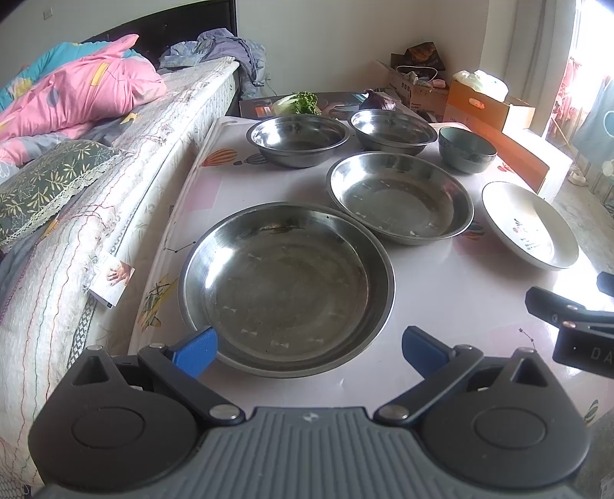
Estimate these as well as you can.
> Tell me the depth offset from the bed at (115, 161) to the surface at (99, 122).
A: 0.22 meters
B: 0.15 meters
A: 0.22 meters
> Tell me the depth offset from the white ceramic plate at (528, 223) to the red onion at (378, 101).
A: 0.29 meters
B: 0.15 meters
A: 0.29 meters
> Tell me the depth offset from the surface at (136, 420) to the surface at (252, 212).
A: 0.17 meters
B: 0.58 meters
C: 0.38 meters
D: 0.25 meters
D: 0.25 meters
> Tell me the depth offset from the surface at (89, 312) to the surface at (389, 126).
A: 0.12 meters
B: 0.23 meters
B: 0.23 meters
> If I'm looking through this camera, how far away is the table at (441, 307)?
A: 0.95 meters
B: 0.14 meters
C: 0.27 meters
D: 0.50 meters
C: 0.27 meters
